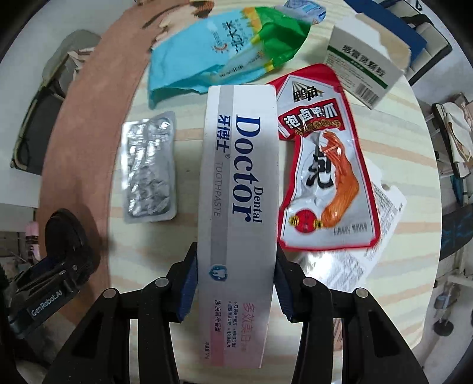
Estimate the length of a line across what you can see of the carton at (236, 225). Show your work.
Physical size ≈ 4.3 cm
Edges: (198, 224), (276, 227)
Apparent size = √((276 − 198)² + (227 − 224)²) = 78 px
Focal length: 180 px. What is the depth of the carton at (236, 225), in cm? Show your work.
Depth = focal length × physical size ÷ apparent size = 180 × 4.3 ÷ 78 = 9.9 cm
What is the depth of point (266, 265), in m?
0.096
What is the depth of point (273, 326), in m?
0.124
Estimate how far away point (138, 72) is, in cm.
17.4
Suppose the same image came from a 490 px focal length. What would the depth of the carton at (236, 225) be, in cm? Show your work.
Depth = focal length × physical size ÷ apparent size = 490 × 4.3 ÷ 78 = 27.0 cm
